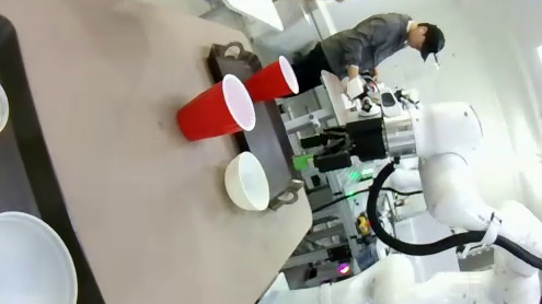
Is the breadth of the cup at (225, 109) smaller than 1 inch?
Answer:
Nope.
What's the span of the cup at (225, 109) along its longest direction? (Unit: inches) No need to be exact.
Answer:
5 inches.
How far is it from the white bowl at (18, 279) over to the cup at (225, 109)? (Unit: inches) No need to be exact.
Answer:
16 inches.
